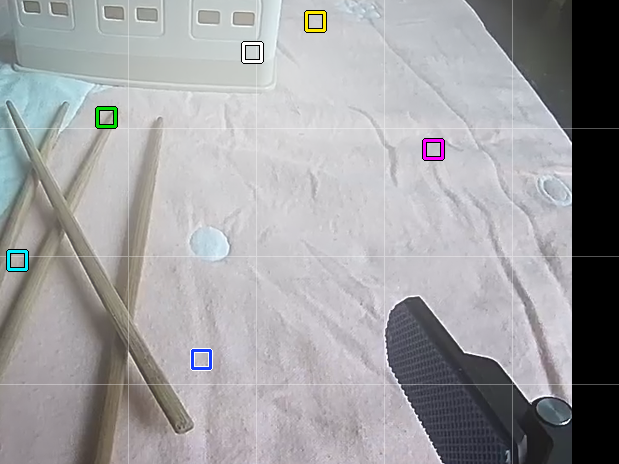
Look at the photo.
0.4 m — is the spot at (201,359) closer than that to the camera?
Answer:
yes
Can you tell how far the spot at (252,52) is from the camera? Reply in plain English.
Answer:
In this image, the depth of the spot at (252,52) is roughly 0.330 m.
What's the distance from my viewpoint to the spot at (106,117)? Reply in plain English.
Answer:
The camera sees the spot at (106,117) at a depth of 0.308 m.
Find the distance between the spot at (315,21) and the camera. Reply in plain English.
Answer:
The camera depth at the spot at (315,21) is 0.444 m.
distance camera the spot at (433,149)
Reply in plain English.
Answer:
Looking through the camera, the spot at (433,149) is about 0.328 m away.
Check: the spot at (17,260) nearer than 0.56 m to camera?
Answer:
yes
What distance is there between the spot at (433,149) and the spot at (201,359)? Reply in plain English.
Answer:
In the real scene, the spot at (433,149) and the spot at (201,359) are separated by 0.203 m, point to point.
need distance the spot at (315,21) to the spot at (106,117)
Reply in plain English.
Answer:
Measured in 3D, the distance from the spot at (315,21) to the spot at (106,117) is 0.228 m.
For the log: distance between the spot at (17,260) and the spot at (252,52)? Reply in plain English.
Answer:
The spot at (17,260) and the spot at (252,52) are 0.199 m apart.
